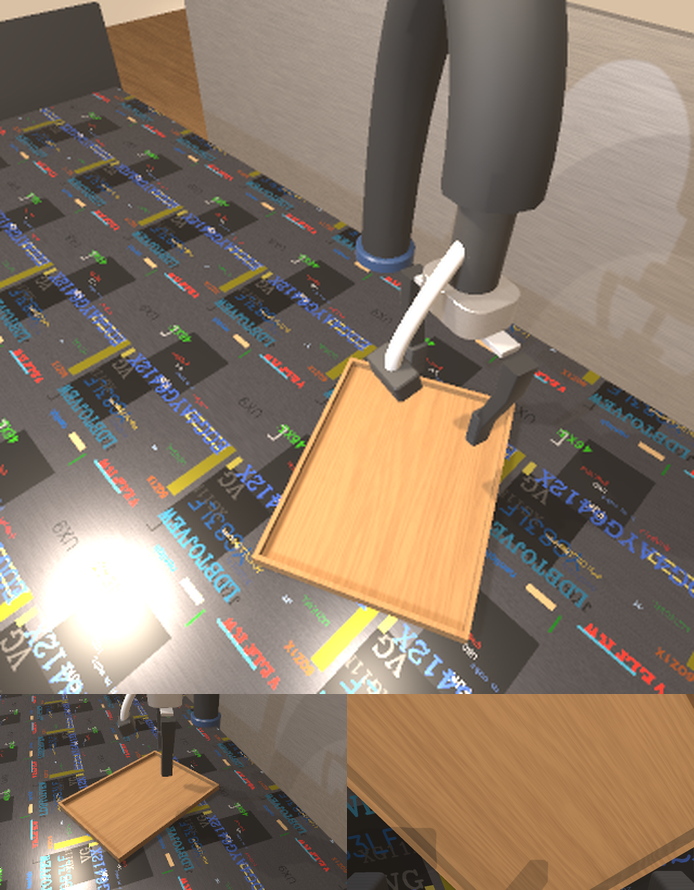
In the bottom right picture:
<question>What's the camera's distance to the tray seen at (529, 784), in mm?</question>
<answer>About 153 mm</answer>
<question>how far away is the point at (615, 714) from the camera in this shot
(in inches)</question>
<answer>About 5.4 in</answer>
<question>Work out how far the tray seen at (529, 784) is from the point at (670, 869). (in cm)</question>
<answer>About 12.4 cm</answer>
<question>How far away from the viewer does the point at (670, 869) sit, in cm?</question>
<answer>About 17.3 cm</answer>
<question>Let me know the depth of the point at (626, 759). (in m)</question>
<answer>About 0.146 m</answer>
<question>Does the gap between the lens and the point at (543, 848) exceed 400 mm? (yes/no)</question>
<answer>No</answer>
